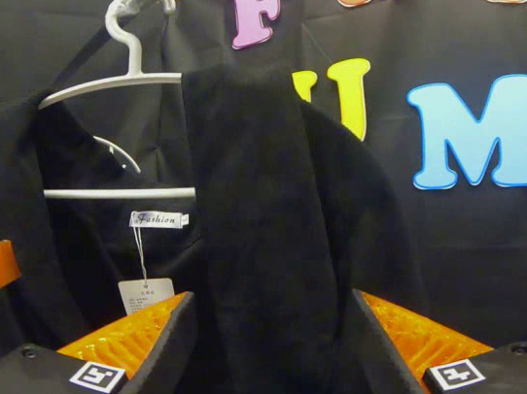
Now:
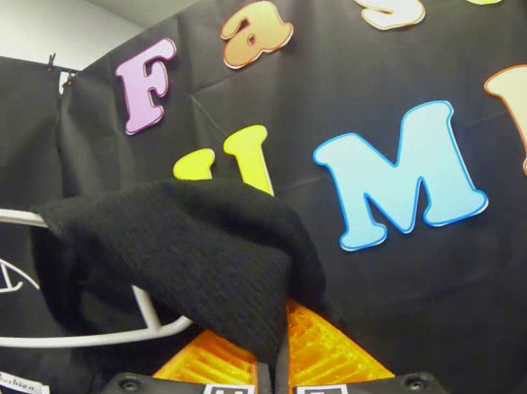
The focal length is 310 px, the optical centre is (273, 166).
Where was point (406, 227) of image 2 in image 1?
[475, 180]
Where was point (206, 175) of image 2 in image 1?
[306, 93]
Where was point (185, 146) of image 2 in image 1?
[288, 66]
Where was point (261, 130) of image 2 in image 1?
[364, 63]
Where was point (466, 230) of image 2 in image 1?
[524, 197]
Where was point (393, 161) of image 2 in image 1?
[477, 117]
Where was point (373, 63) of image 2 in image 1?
[477, 28]
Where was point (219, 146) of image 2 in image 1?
[322, 70]
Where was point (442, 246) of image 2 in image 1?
[500, 206]
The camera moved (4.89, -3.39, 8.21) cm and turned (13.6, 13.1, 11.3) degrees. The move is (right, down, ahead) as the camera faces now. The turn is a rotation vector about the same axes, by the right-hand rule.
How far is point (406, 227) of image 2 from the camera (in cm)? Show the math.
In image 1: (475, 180)
Lens distortion: too large to triangulate
Depth by eye ≈ 59.0 cm
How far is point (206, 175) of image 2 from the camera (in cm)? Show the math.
In image 1: (306, 93)
Lens distortion: too large to triangulate
Depth by eye ≈ 80.2 cm
